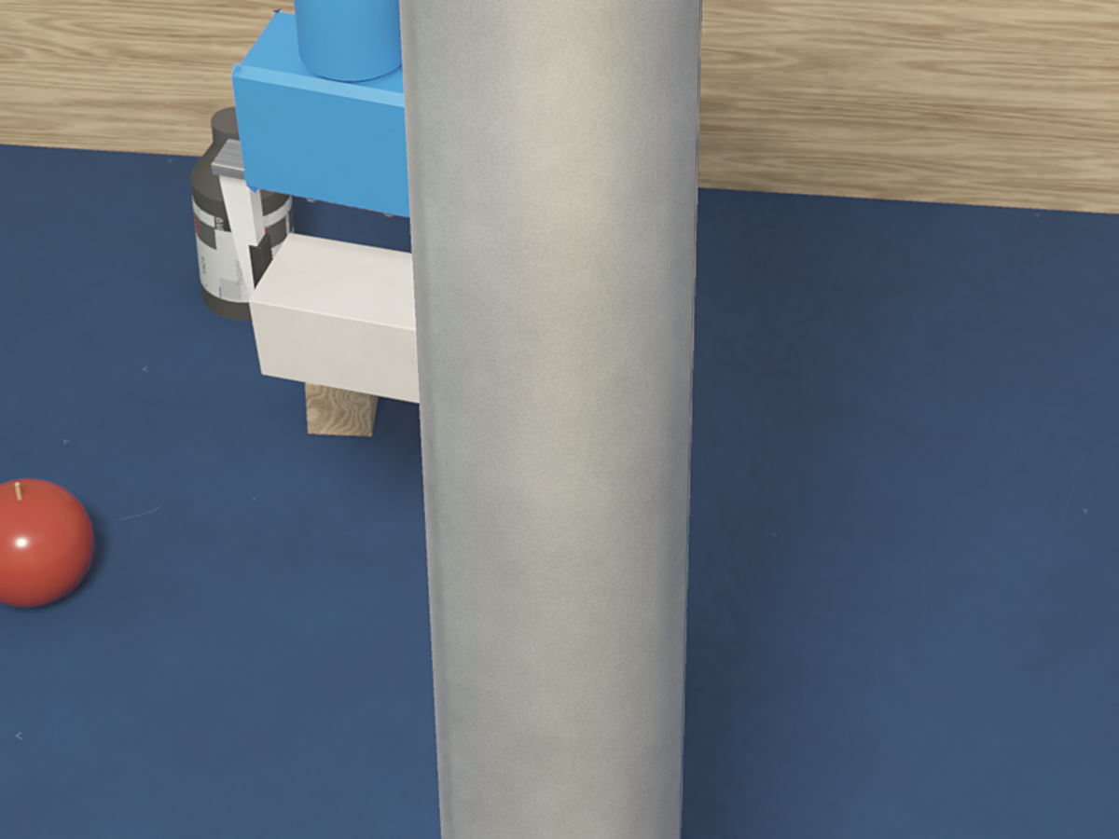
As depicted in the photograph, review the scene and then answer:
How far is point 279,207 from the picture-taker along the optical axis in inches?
52.98

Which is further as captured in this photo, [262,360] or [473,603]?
[262,360]

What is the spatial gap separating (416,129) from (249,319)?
0.860 meters

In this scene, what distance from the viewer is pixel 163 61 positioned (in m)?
1.478

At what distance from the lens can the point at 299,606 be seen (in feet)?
3.924

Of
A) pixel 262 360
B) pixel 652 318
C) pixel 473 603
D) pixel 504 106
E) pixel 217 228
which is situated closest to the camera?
pixel 504 106

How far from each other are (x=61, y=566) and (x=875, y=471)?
18.42 inches

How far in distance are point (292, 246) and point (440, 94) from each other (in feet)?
1.535

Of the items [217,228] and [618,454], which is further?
[217,228]

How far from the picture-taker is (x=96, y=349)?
4.465ft

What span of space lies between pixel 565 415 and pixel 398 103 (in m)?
0.332

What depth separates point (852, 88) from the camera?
1.453 m

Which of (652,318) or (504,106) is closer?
(504,106)

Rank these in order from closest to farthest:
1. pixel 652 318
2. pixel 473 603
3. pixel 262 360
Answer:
pixel 652 318
pixel 473 603
pixel 262 360

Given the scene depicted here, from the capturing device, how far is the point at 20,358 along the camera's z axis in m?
1.352

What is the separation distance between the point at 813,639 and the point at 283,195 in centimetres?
42.7

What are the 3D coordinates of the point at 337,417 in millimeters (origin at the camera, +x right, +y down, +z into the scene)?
(-130, -1, 1295)

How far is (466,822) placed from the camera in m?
0.646

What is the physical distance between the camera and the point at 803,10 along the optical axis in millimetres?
1419

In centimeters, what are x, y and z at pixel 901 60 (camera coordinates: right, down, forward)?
(22.2, -23.4, 143.7)

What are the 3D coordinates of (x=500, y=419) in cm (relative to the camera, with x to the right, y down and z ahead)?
(-1.5, 0.0, 56.2)

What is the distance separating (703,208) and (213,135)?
0.349 meters

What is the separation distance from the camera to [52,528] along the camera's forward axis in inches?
45.49
